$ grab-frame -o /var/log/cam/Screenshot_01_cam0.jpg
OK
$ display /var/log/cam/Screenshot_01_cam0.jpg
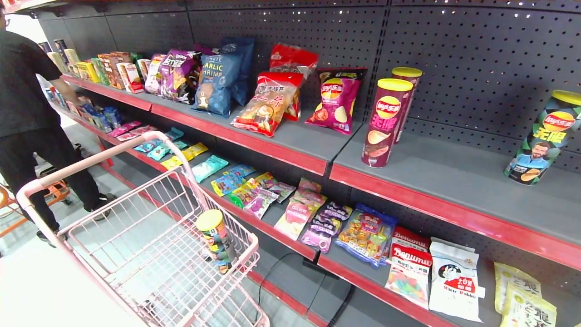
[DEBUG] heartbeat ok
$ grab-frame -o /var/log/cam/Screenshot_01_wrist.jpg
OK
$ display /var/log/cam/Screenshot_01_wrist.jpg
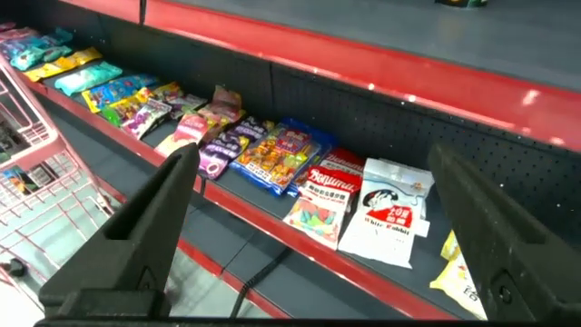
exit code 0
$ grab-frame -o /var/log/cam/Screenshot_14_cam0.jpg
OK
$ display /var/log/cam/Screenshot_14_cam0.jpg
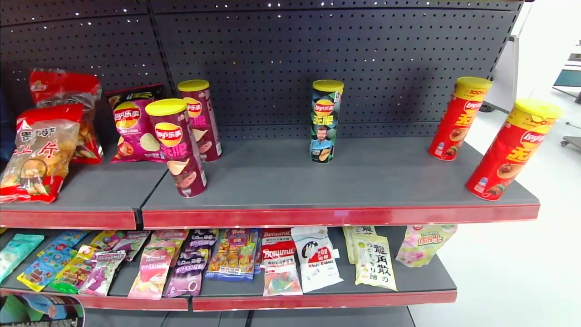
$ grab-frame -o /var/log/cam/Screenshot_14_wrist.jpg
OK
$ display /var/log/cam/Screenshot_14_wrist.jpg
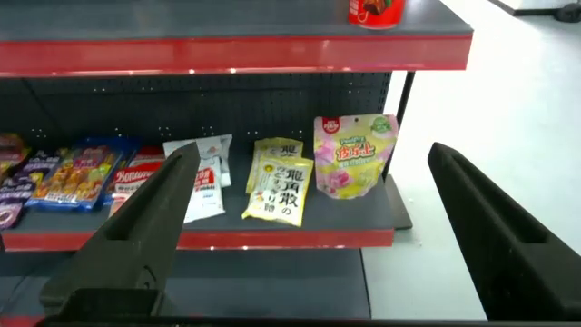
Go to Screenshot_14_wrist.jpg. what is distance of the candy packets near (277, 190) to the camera Roughly 69.9 cm from the viewpoint.
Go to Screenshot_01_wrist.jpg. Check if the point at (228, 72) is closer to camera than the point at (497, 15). No.
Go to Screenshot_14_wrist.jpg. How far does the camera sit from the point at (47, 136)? Roughly 85.0 cm.
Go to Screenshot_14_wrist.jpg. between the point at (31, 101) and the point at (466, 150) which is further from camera The point at (466, 150) is deeper.
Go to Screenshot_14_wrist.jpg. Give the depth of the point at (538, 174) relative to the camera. The depth is 153.9 cm.
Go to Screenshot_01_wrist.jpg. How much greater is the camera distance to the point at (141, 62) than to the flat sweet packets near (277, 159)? It's 41.9 cm deeper.
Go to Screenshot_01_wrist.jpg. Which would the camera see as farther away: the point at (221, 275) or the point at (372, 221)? The point at (221, 275) is the farther one.
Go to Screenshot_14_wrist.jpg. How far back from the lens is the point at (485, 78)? 208.5 cm from the camera.
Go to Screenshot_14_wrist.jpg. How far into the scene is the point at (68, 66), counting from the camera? About 36.0 cm.
